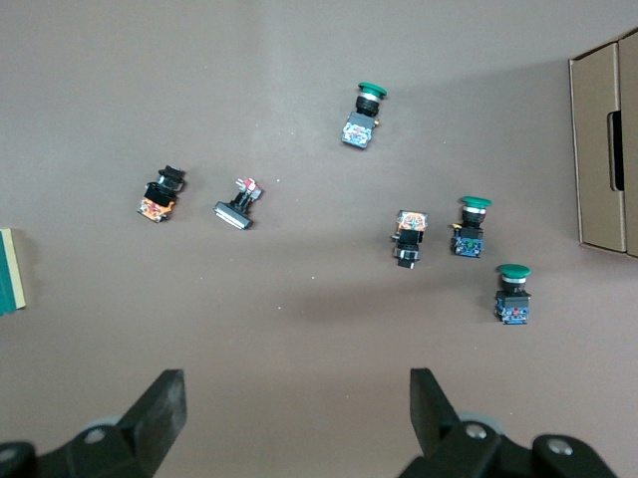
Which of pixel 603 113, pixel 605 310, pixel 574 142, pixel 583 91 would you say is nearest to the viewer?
pixel 603 113

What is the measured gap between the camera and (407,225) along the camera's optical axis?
0.508m

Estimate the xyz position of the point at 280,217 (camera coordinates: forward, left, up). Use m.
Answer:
(0.541, 0.057, 0.032)

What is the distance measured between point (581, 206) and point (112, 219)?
0.651m

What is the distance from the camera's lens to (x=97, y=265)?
0.568m

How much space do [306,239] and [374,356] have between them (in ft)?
0.654

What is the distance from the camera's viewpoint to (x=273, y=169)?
20.91 inches

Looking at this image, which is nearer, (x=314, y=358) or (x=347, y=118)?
(x=347, y=118)

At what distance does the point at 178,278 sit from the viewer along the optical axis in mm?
564

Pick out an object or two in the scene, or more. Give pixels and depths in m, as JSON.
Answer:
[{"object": "load switch", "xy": [159, 194], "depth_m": 0.517}]

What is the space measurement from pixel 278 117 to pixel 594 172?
1.331ft

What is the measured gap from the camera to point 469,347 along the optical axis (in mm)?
556

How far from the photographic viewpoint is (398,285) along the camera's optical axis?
0.547m

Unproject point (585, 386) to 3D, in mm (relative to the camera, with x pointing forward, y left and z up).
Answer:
(556, -384, -213)

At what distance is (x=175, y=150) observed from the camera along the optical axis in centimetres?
53.4

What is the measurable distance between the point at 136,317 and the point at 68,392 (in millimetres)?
178

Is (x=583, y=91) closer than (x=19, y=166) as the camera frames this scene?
Yes

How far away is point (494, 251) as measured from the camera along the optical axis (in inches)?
20.92
